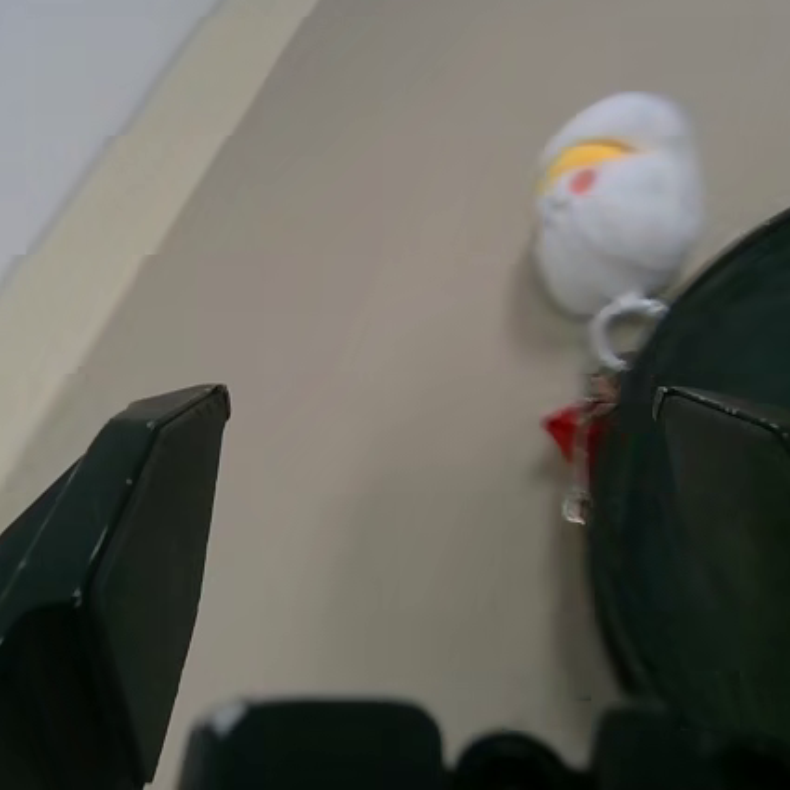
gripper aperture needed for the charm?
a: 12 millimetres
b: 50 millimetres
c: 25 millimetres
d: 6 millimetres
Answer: b: 50 millimetres
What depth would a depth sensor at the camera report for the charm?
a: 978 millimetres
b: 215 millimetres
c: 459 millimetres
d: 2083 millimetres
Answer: b: 215 millimetres
